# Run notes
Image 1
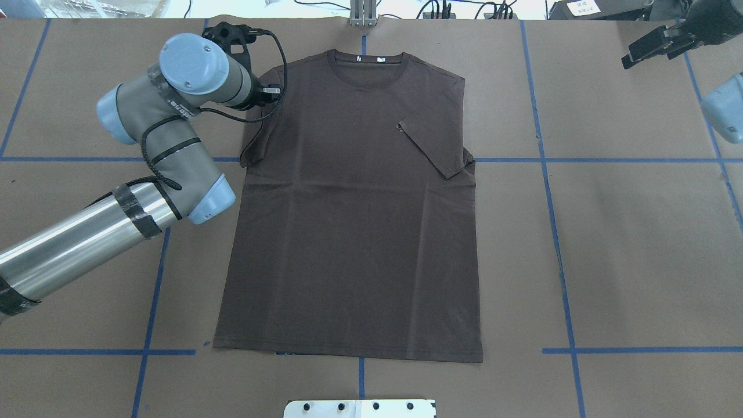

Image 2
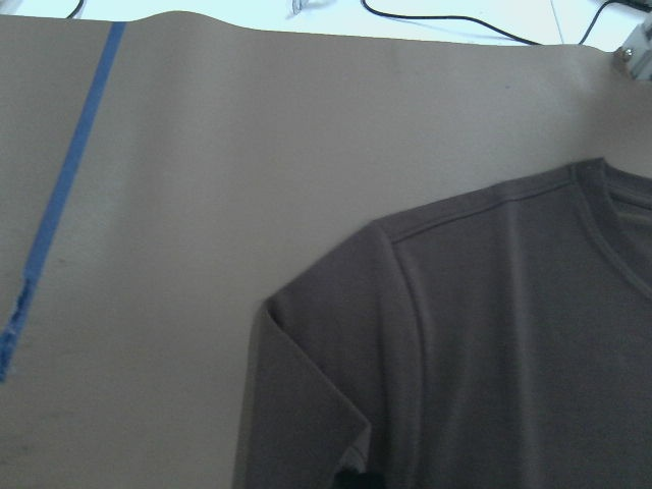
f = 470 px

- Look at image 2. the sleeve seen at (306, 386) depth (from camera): 9 inches
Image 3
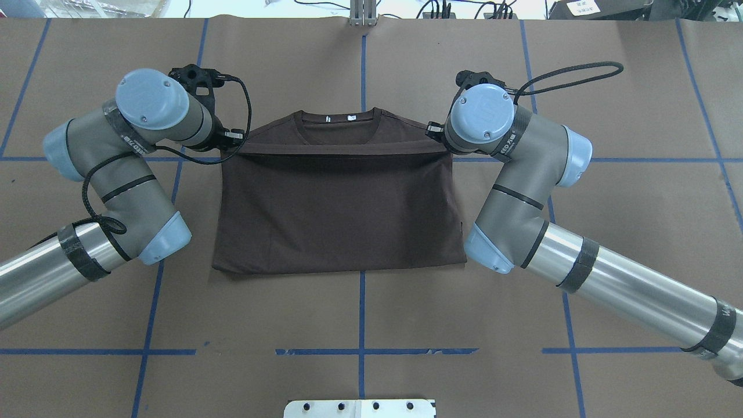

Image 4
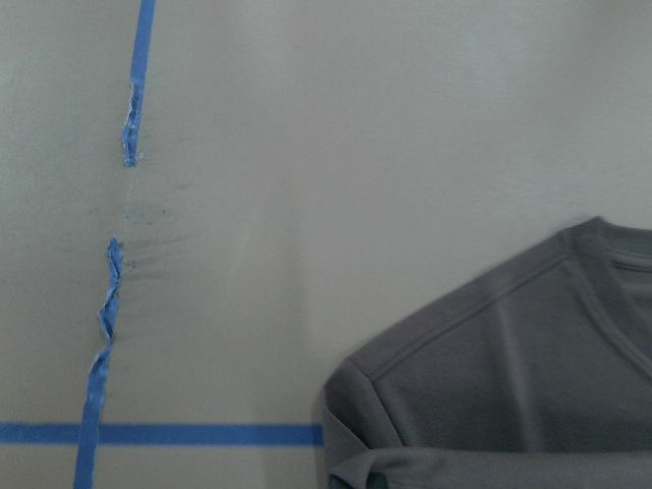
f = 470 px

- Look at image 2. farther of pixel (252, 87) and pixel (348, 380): pixel (252, 87)
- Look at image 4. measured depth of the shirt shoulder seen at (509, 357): 9 inches
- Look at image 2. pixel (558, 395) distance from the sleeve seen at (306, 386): 5 inches
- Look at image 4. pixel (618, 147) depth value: 11 inches
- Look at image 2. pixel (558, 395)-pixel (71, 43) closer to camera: pixel (558, 395)
